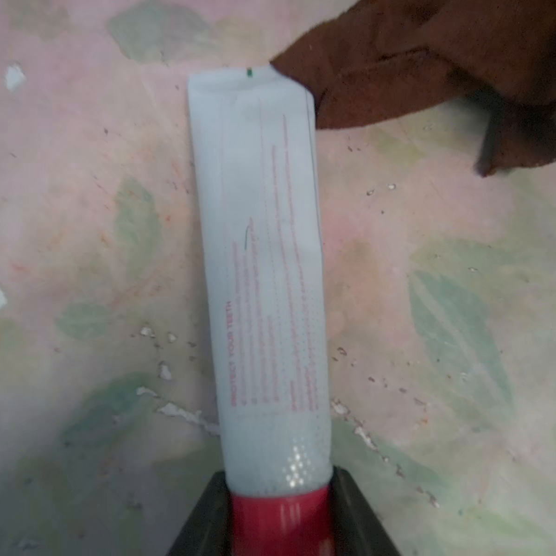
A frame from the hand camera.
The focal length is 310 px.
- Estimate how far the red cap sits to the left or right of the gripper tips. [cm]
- Right: 0.1 centimeters.
